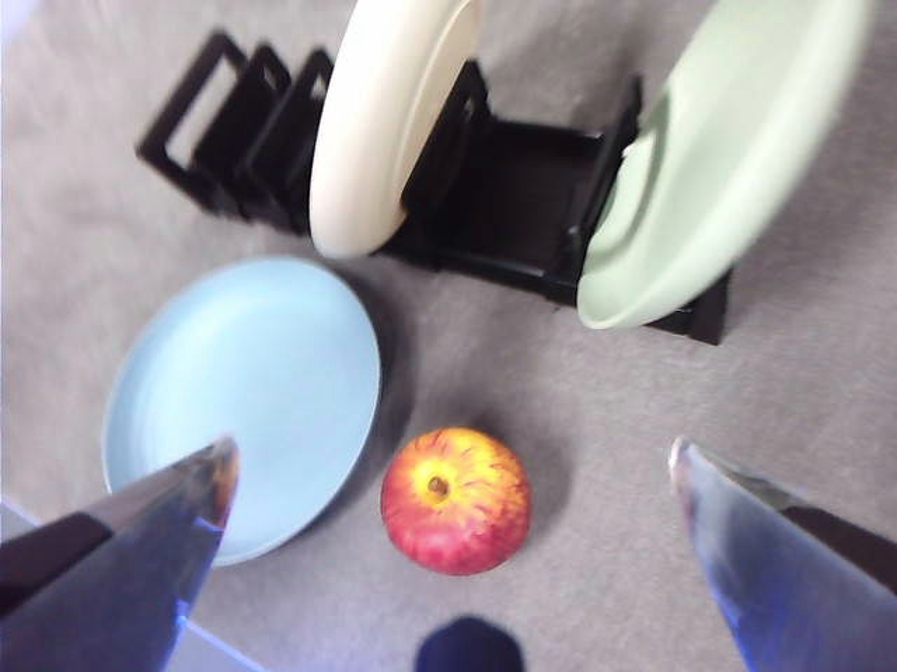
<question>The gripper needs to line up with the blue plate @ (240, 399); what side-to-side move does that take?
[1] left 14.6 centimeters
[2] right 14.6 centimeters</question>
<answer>1</answer>
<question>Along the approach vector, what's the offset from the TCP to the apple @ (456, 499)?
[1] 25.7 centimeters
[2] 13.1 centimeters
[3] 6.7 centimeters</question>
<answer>2</answer>
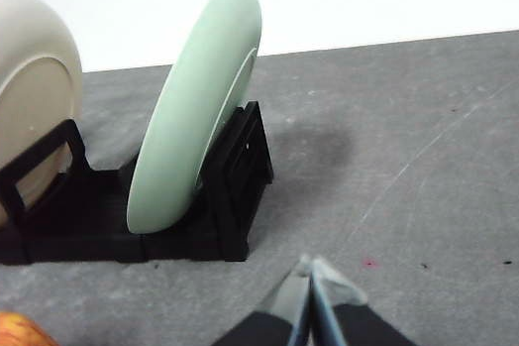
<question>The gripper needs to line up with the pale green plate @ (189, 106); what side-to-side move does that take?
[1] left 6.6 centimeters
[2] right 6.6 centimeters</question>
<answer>1</answer>
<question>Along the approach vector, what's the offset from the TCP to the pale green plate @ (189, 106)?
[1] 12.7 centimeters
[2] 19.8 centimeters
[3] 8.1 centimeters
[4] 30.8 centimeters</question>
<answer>1</answer>
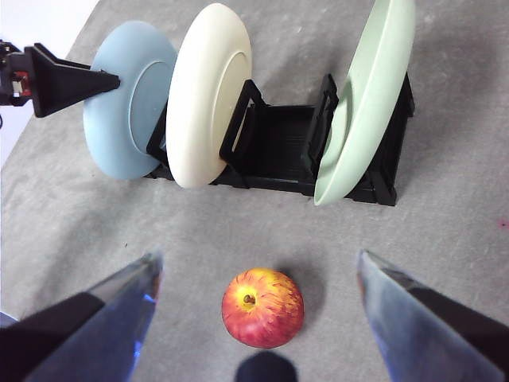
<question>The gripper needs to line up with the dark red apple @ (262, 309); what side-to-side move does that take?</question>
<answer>Right 0.2 centimeters</answer>
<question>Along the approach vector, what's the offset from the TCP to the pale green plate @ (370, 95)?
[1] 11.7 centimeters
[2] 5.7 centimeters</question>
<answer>1</answer>
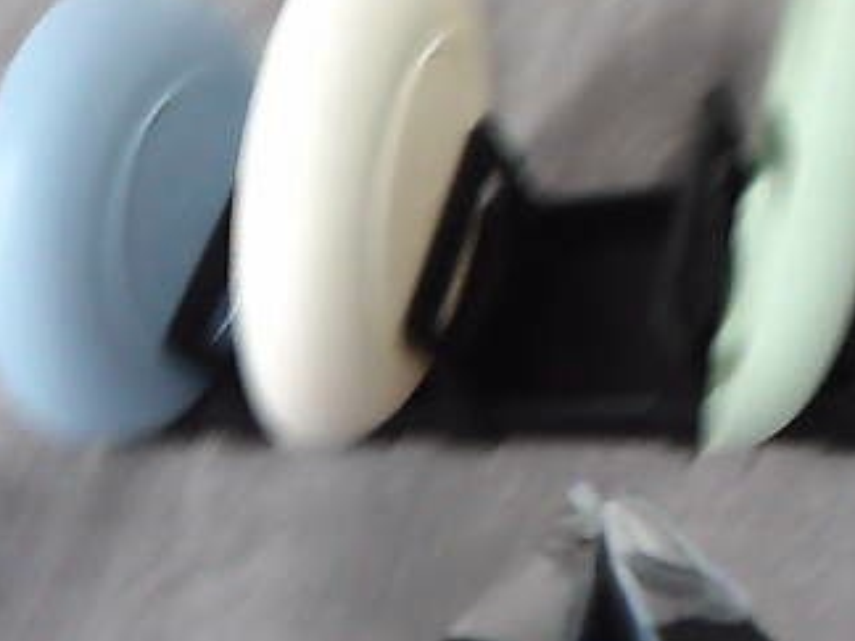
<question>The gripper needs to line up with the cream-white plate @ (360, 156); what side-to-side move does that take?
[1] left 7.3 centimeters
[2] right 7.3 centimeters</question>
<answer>1</answer>
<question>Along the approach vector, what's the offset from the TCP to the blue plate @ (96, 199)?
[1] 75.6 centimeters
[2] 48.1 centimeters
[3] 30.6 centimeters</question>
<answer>3</answer>
